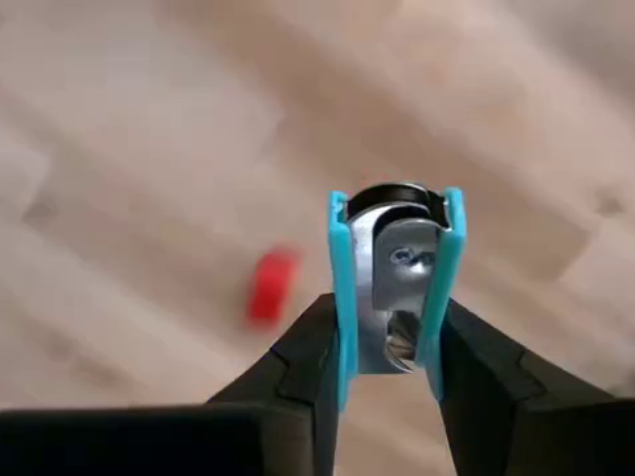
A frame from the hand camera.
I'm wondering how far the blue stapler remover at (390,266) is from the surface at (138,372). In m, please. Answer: Roughly 0.216 m.
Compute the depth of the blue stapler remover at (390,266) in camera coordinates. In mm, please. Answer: Looks like 82 mm.
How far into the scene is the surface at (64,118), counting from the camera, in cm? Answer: The camera is 22.5 cm from the surface at (64,118).
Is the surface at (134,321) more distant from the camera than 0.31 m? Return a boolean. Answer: false
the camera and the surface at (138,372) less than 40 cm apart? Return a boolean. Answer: true
